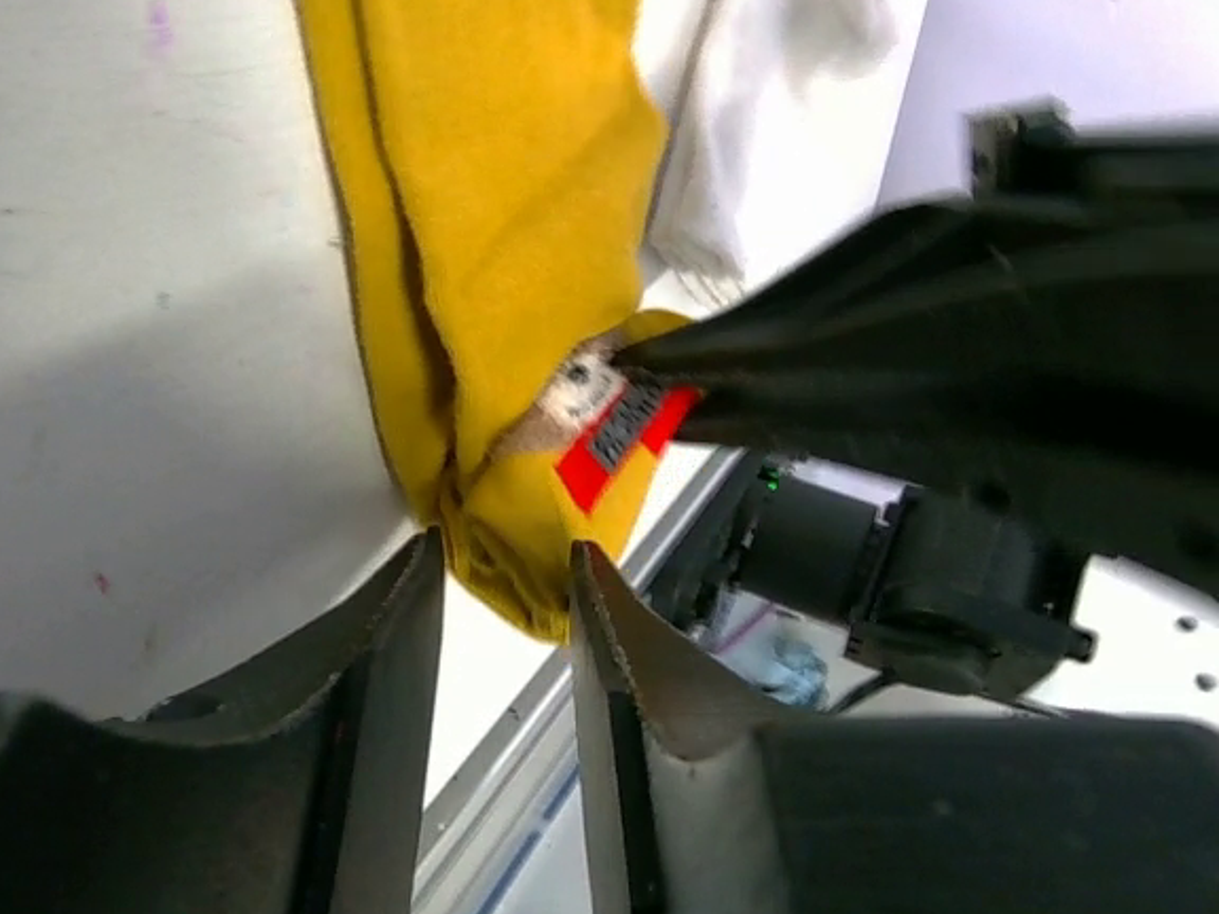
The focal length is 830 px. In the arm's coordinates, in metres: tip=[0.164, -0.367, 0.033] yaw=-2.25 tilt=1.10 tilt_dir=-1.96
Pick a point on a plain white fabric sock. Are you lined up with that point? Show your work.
Plain white fabric sock: at (798, 11)
Spot straight below the gripper: (505, 554)
Error right in the image ≈ 0.207 m
Error up in the image ≈ 0.063 m
Image right, in the arm's axes = (cos(yaw), sin(yaw)) = (cos(-2.25), sin(-2.25)) = (-0.628, -0.778)
Image up, in the arm's axes = (-sin(yaw), cos(yaw)) = (0.778, -0.628)
Move = error right · image right + error up · image up = 0.207 · (-0.628, -0.778) + 0.063 · (0.778, -0.628) = (-0.081, -0.201) m
Goal = tip + move = (0.164, -0.367) + (-0.081, -0.201) = (0.083, -0.568) m
Distance to move = √((-0.081)² + (-0.201)²) = 0.217 m
Lined up (within 0.02 m)? 0.217 ≥ 0.02, so no
